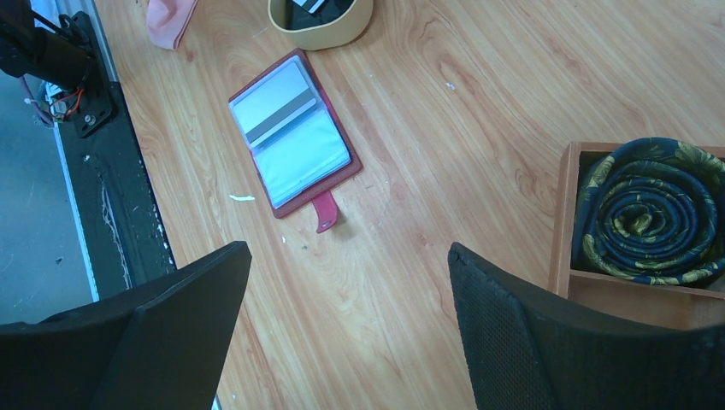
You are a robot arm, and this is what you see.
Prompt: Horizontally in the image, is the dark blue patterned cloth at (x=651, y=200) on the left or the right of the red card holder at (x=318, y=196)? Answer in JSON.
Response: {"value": "right"}

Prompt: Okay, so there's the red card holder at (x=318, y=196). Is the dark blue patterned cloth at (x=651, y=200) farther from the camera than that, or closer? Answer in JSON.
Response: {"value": "closer"}

